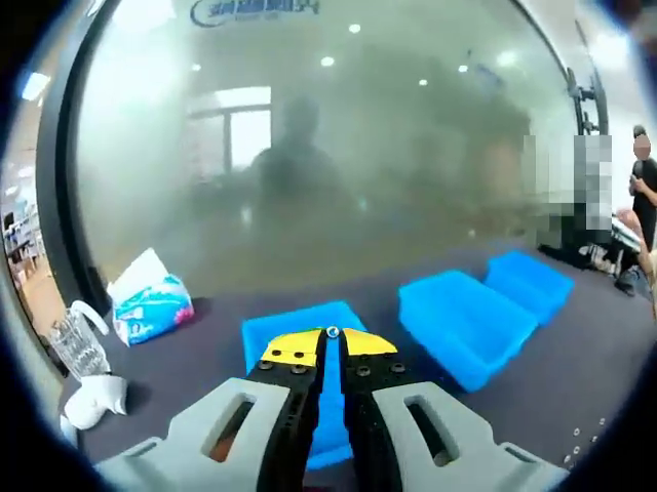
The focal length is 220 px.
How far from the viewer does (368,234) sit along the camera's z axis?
402 millimetres

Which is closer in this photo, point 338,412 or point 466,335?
point 338,412

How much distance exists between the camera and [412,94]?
335 mm

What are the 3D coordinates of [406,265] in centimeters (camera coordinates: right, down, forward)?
(14.8, 5.8, 44.1)

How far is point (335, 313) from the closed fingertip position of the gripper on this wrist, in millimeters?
113

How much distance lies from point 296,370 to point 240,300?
0.982 feet

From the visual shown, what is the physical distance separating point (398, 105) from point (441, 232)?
0.970 ft

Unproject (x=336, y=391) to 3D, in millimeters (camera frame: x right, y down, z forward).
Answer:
(1, 152, 178)

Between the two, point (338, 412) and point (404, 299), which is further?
point (404, 299)

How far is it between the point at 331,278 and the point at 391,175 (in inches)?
8.69

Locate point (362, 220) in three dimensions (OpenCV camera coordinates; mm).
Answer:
(49, -31, 389)

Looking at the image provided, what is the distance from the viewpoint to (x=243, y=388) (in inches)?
2.07

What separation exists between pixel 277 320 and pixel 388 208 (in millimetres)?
282

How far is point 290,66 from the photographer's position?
0.848ft

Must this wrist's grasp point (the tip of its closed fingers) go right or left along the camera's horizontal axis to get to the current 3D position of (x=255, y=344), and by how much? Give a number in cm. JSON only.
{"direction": "left", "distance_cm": 7.6}

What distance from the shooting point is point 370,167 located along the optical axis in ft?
1.180

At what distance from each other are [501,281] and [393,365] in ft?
1.130

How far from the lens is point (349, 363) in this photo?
0.076 metres

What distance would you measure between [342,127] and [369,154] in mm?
65

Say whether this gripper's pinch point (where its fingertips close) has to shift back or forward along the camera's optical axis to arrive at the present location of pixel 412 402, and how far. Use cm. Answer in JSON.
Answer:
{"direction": "back", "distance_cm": 7.1}

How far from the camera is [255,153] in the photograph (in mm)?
293

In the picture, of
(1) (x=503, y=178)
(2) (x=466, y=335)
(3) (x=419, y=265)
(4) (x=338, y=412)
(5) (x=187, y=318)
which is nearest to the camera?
(4) (x=338, y=412)

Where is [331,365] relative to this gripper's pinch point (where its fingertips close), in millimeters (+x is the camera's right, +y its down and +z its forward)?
(-2, 89, 85)

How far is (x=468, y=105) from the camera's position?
0.381m

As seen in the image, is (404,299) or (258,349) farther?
(404,299)

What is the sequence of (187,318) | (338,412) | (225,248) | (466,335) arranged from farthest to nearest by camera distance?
(225,248), (187,318), (466,335), (338,412)

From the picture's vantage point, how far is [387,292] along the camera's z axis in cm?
35.3
